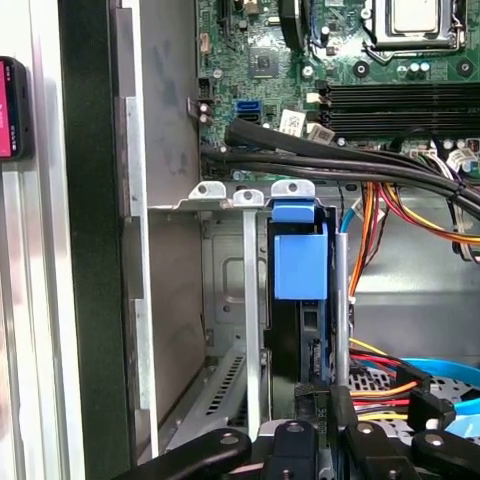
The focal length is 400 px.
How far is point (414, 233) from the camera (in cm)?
31.5
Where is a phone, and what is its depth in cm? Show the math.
Position in the image: (0, 109)
Endpoints: (5, 56), (5, 159)
Apparent span = 159 - 56 = 103 px
Real span ~ 7.9 cm
Depth = focal length * real span / apparent span = 400 * 7.9 / 103 = 30.7 cm
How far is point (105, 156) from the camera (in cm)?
14.3
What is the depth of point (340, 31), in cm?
28.8
